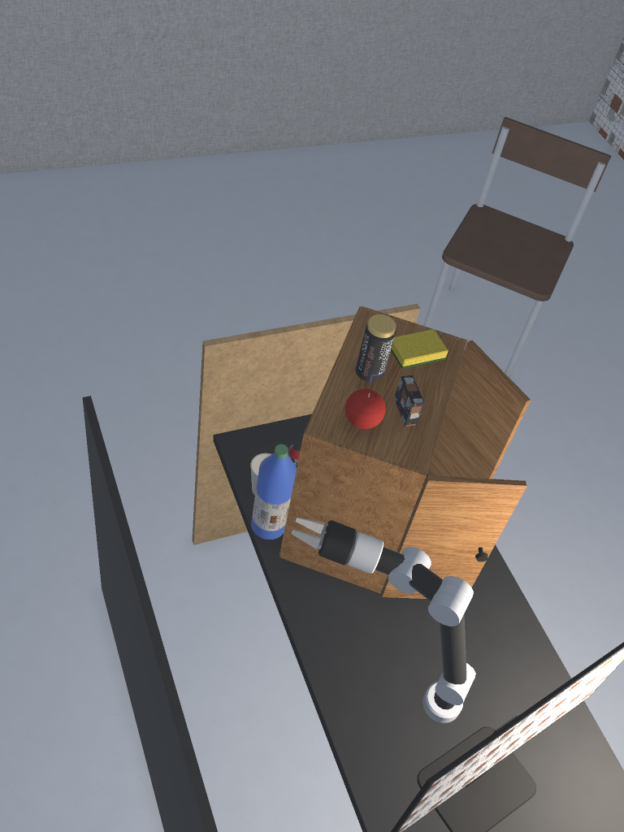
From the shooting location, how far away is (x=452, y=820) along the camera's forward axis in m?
1.822

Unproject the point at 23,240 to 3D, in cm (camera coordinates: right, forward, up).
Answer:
(-124.0, 381.2, 75.5)

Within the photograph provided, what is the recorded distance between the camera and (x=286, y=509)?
212.6 centimetres

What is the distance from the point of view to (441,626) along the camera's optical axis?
5.704 feet

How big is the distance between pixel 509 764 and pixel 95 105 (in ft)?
10.782

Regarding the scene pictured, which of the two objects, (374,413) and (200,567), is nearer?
(374,413)

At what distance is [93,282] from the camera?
12.151ft

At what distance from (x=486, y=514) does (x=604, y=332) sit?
232.0cm

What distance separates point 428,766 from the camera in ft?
6.188

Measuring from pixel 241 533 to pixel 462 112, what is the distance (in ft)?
9.292

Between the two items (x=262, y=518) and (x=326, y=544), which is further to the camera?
(x=262, y=518)

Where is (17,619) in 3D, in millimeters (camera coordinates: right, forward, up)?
(-901, 2716, -623)

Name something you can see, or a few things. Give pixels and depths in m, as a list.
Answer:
- bottle (273, 494): 2.056 m
- box (409, 400): 1.815 m

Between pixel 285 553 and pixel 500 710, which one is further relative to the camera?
pixel 285 553

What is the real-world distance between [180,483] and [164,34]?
2027mm

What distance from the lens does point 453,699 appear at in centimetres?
187.4

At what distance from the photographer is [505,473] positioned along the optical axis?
333.8cm

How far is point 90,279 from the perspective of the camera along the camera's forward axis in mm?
3710
